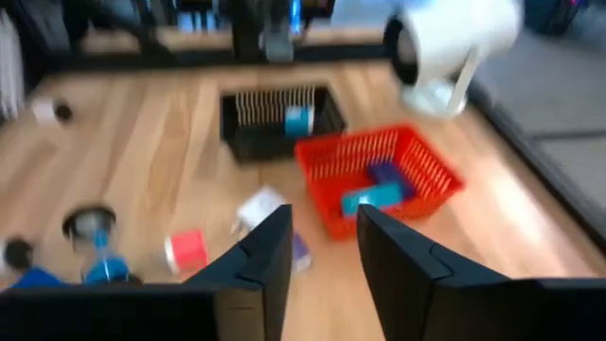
[request] need to line the fingers up with the red bin at column 379, row 175, which way, left or right?
[reply] Right!
[request] Is the black bin at column 281, row 117 on the left or right of the gripper as seen in the photo?
[reply] It's left for the black bin at column 281, row 117.
[request] would 0.25 metres of forward travel leave the gripper short of the black bin at column 281, row 117
Yes or no?
[reply] yes
[request] Quick check: fingertips to the red bin at column 379, row 175, along the approach axis, how far?
[reply] 0.248 metres or so.
